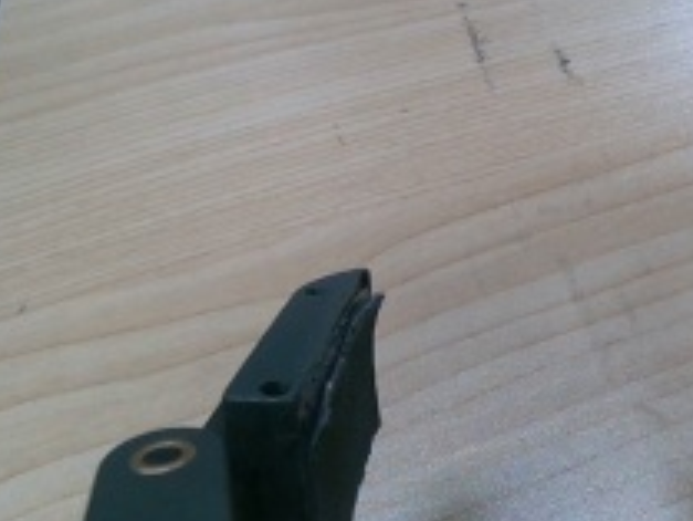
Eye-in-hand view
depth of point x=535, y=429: 5.2 in
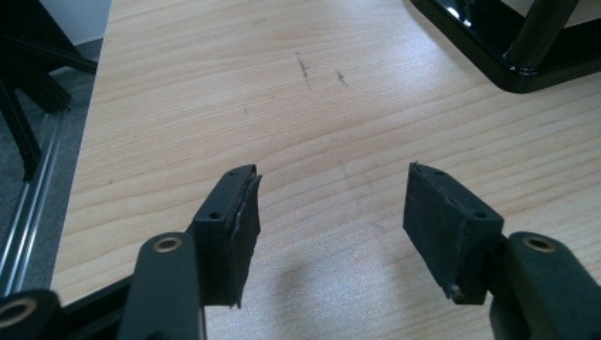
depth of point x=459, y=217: 2.8 in
